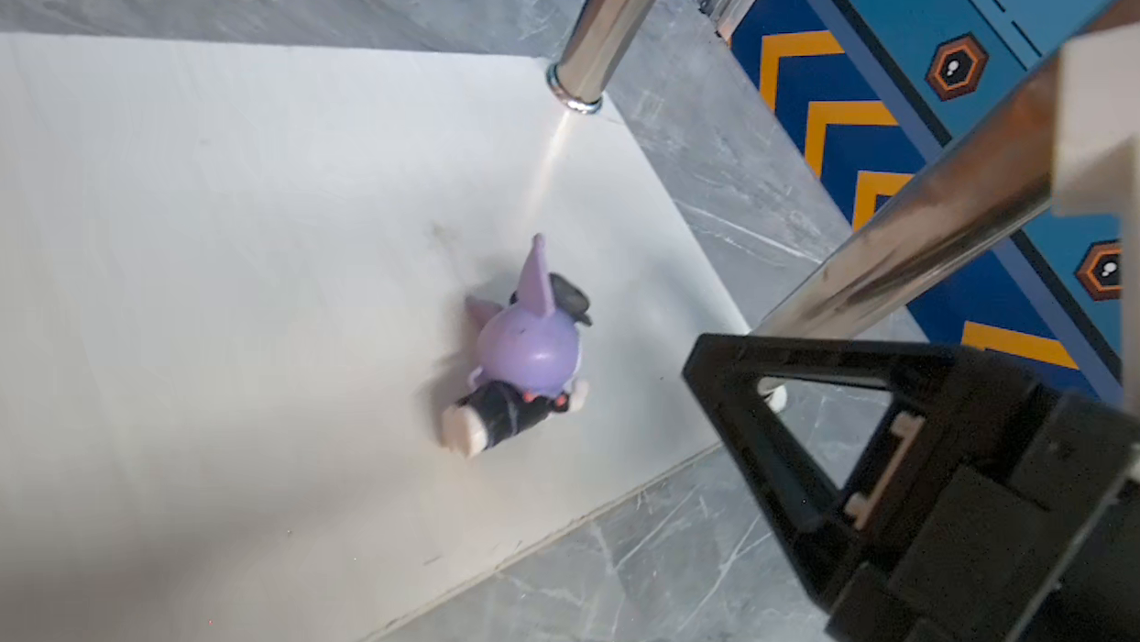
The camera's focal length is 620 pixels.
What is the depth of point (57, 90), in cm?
18.3
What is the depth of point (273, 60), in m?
0.226
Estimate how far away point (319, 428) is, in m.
0.178
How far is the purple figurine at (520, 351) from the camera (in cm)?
18.9
